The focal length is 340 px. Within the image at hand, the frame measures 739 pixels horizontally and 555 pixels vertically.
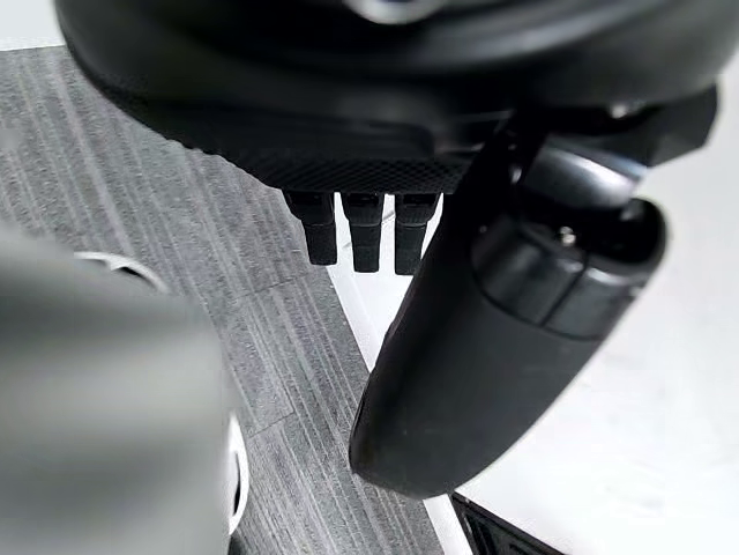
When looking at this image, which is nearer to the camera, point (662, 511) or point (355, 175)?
point (355, 175)

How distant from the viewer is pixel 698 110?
5.3 centimetres

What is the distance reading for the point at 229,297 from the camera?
560 mm

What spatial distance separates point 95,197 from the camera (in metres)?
0.49

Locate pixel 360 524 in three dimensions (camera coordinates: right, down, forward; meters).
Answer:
(-0.045, 0.412, 0.615)

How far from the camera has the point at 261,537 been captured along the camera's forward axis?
0.54m

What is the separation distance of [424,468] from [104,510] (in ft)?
0.49

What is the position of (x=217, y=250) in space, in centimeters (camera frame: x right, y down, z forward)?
(-27.2, -6.8, 55.9)

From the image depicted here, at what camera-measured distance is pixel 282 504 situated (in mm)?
561

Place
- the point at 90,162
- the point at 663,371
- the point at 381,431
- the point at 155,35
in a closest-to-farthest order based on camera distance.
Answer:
the point at 155,35
the point at 381,431
the point at 663,371
the point at 90,162

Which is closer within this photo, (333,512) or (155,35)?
(155,35)

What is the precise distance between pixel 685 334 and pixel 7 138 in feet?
2.52

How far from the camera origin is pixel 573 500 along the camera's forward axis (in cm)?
32.6

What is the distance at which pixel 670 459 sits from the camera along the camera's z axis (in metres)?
0.23

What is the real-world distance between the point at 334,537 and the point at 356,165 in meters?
0.69

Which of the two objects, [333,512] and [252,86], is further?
[333,512]

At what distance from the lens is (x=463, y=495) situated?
518 millimetres

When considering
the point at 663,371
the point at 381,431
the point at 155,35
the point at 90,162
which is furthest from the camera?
the point at 90,162

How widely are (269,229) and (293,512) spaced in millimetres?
475

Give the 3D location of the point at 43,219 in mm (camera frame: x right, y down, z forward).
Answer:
(-466, -99, 464)

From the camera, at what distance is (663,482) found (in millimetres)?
243

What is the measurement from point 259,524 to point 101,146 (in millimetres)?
618

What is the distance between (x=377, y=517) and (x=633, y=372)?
563 millimetres
